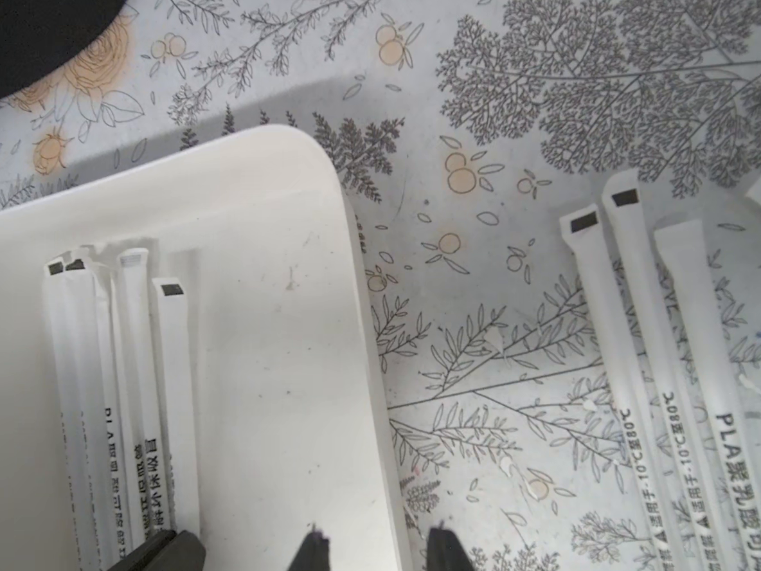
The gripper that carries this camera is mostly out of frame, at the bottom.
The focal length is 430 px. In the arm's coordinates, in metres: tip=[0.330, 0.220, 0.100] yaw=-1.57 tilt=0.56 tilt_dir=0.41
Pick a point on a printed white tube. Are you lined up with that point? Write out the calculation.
Printed white tube: pixel (579, 226)
Spot straight below the gripper: (431, 450)
Error right in the picture ≈ 0.057 m
Error up in the picture ≈ 0.082 m
Picture right, in the arm's axes = (cos(yaw), sin(yaw)) = (cos(-1.57), sin(-1.57)) = (0.001, -1.000)
Picture up, in the arm's axes = (-sin(yaw), cos(yaw)) = (1.000, 0.001)
Move = error right * picture right + error up * picture up = 0.057 * (0.001, -1.000) + 0.082 * (1.000, 0.001) = (0.082, -0.057) m
New position = tip + move = (0.330, 0.220) + (0.082, -0.057) = (0.412, 0.163) m
Distance to move = sqrt(0.082^2 + (-0.057)^2) = 0.100 m
Lined up (within 0.02 m)? 0.100 >= 0.02, so no
